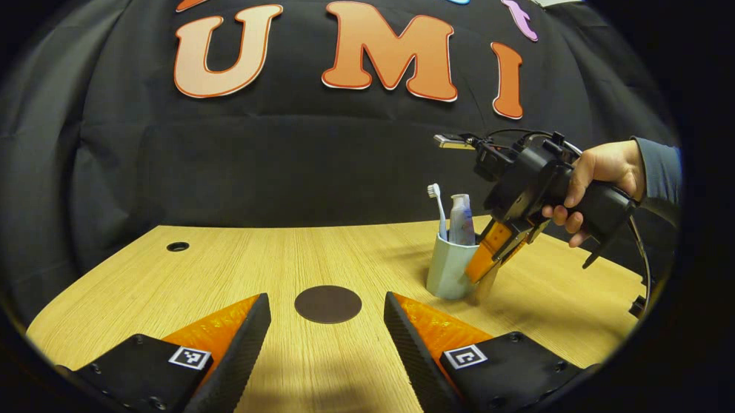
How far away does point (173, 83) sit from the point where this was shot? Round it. Its depth is about 38 cm.
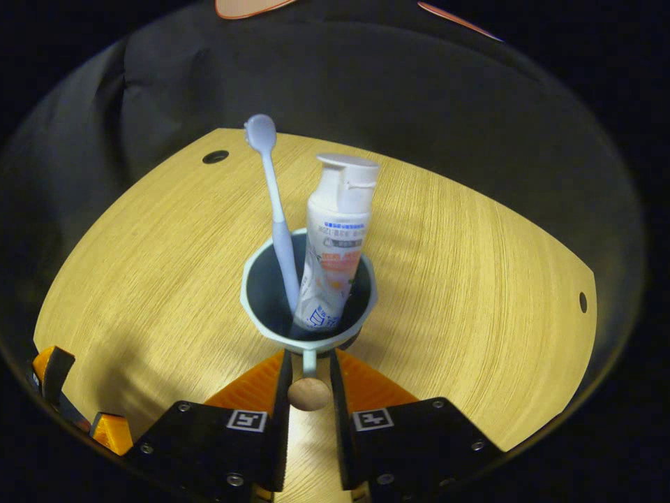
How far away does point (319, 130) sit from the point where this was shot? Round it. Its depth is about 45 cm.
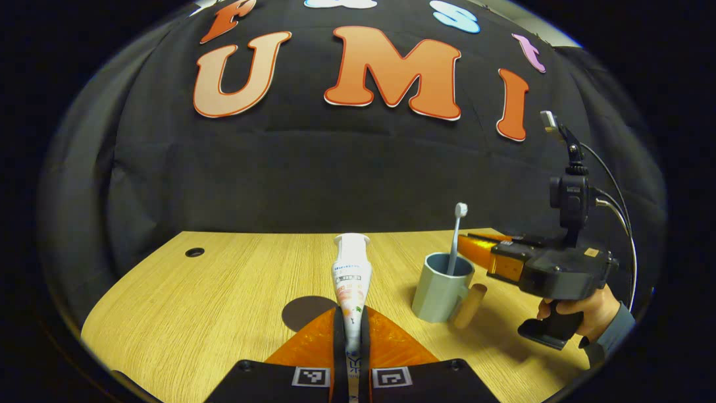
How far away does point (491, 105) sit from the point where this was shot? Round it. Its depth is about 51 cm.
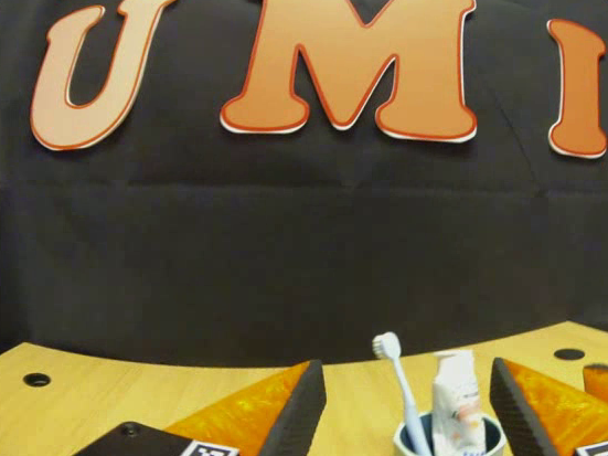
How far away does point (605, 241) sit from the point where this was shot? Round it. Its depth is about 51 cm.
